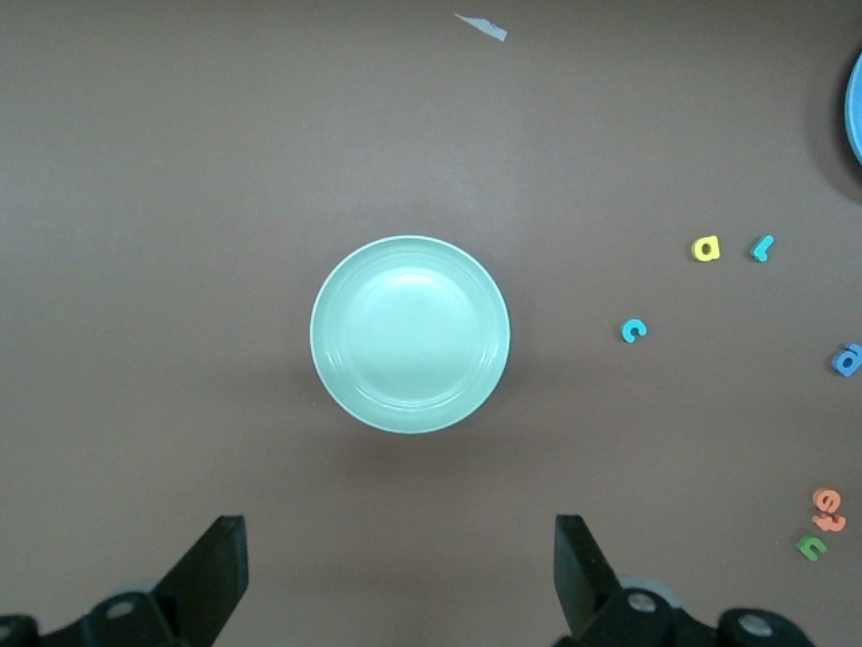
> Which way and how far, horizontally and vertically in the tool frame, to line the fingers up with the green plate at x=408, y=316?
1.7 centimeters to the left, then 4.3 centimeters up
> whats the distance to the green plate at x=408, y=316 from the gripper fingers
37.9 centimeters
